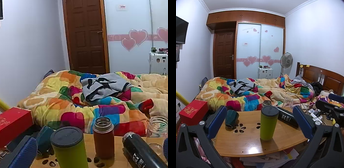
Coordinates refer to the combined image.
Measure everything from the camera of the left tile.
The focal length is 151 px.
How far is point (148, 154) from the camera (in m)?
0.37
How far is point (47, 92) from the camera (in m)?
1.10
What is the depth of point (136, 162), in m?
0.39
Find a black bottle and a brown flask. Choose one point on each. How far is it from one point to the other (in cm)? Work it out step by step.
Black bottle: pixel (147, 164), depth ≈ 34.6 cm
Brown flask: pixel (103, 137), depth ≈ 41.4 cm
Gap across the image ≈ 12.7 cm
Depth gap = 41.4 − 34.6 = 6.8 cm
Distance = √(gap across the image² + depth gap²) = √(12.7² + 6.8²) = 14.4 cm
